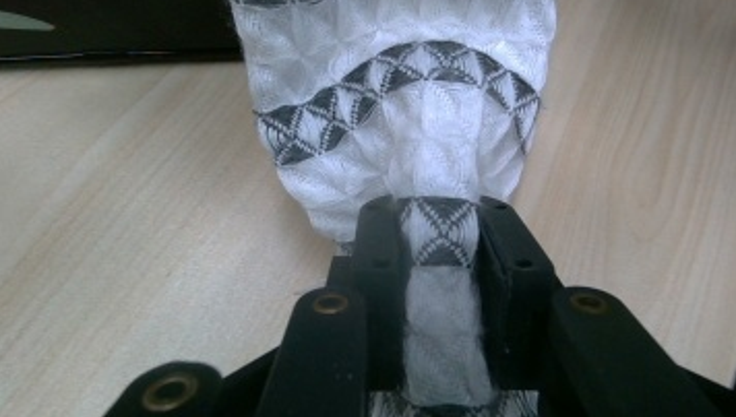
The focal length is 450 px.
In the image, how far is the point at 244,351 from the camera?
0.383 ft

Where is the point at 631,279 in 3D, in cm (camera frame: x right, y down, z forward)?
(8.4, 2.3, 13.8)

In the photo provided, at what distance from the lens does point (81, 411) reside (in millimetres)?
108

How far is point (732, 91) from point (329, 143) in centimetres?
18.3

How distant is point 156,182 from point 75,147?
0.083 ft

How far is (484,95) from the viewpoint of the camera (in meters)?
0.090

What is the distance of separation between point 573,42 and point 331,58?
0.126 meters

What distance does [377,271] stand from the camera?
7.2cm

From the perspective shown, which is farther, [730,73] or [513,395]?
[730,73]

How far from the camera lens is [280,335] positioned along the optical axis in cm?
11.9

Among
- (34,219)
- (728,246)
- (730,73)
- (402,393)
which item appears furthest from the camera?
(730,73)

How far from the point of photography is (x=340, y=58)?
3.68 inches

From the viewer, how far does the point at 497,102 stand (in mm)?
93

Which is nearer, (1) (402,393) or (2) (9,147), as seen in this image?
(1) (402,393)

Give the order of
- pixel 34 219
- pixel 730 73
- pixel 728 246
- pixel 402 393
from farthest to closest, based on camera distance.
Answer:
1. pixel 730 73
2. pixel 728 246
3. pixel 34 219
4. pixel 402 393

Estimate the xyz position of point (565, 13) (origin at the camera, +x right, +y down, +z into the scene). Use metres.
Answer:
(0.082, -0.081, 0.180)

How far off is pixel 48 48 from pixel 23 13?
0.44 inches

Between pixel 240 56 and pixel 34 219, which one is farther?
pixel 240 56

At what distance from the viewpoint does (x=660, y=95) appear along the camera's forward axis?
0.170 m

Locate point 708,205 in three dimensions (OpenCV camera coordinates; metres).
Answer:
(0.121, -0.001, 0.153)

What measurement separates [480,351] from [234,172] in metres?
0.090

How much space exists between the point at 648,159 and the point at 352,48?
12.3 centimetres

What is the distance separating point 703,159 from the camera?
0.526 ft
